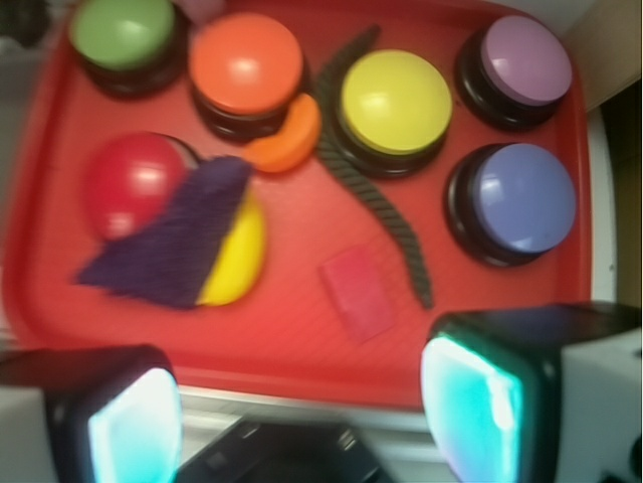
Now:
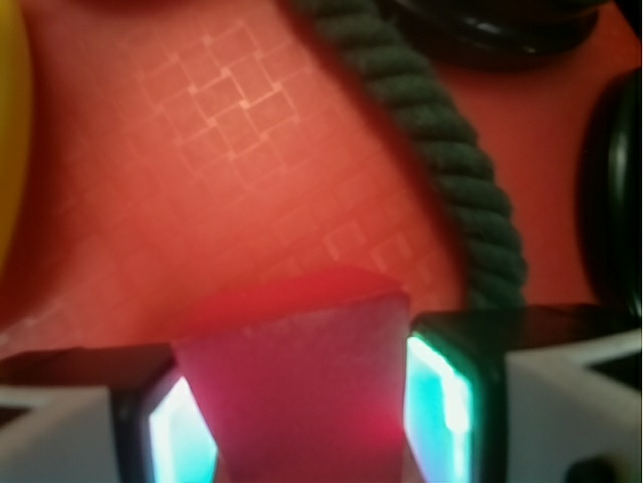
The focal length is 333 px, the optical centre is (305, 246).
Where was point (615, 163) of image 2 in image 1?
[450, 202]
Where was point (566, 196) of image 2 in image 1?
[439, 216]
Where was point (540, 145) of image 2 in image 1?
[424, 199]
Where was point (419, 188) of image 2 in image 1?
[381, 223]
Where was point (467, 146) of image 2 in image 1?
[391, 210]
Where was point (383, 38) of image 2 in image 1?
[359, 183]
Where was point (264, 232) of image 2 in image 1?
[332, 246]
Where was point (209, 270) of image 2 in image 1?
[317, 260]
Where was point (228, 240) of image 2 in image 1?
[321, 250]
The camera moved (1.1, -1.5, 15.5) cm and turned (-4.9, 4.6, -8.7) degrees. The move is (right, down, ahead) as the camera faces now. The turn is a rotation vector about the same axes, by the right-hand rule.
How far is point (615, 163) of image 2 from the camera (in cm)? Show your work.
Same point in image 1: (450, 202)
Lens distortion: too large to triangulate
Depth: about 7.2 cm
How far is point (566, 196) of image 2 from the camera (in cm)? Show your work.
Same point in image 1: (439, 216)
Lens distortion: too large to triangulate
Depth: about 8.4 cm
